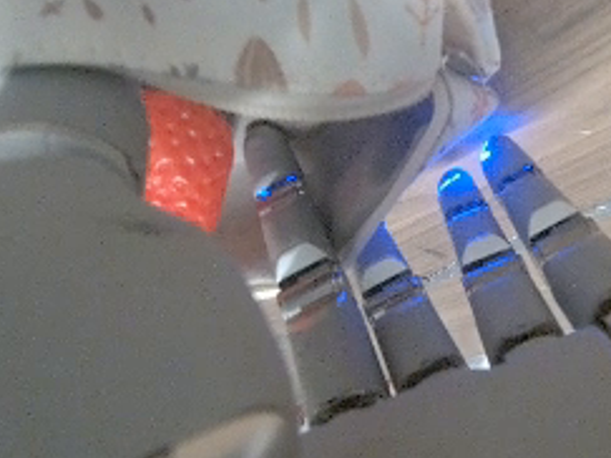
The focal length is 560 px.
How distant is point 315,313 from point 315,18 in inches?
2.01

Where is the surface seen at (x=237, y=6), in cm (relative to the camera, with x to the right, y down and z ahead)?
(-1.0, -3.4, 9.8)

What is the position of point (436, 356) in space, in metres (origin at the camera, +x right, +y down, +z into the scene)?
(0.026, 0.023, 0.107)

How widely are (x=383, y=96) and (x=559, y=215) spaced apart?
0.159 ft

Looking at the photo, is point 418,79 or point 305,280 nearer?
point 418,79

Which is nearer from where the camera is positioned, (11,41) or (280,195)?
(11,41)

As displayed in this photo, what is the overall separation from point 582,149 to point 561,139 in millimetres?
14

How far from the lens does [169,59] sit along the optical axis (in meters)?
0.099

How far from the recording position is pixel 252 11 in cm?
9.8

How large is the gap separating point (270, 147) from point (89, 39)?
0.053m

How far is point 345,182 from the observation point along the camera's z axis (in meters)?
0.134

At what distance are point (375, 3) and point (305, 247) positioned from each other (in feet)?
0.166

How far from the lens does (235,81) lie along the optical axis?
3.87 inches

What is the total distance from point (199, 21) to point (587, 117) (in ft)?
0.459

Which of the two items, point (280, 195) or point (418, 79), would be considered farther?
point (280, 195)

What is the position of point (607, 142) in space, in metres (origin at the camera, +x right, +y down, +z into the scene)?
(0.114, -0.030, 0.195)

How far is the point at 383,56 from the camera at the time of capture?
9.7 cm

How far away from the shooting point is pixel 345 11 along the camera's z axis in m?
0.096

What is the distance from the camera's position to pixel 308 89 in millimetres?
98

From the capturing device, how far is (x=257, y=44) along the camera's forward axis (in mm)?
98

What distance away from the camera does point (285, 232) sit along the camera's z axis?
0.130m
